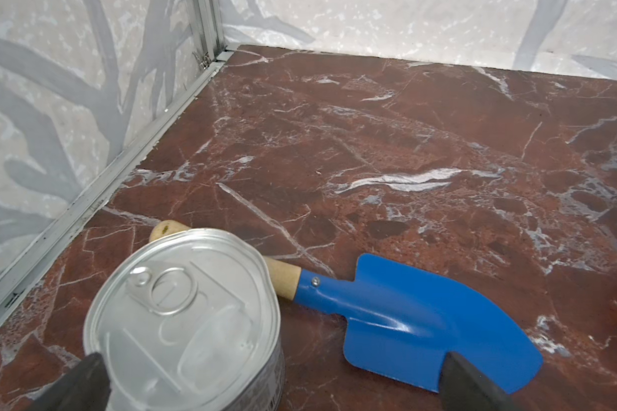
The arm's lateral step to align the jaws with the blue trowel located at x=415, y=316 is 78 mm to the right.
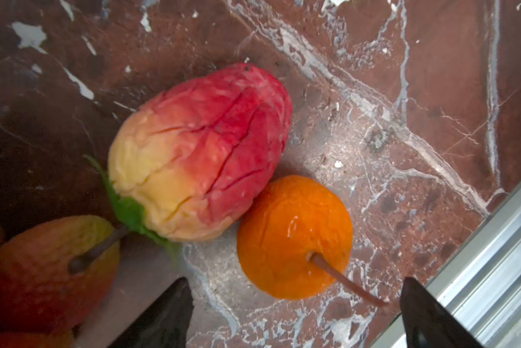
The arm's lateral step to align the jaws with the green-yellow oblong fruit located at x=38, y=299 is 79 mm to the left.
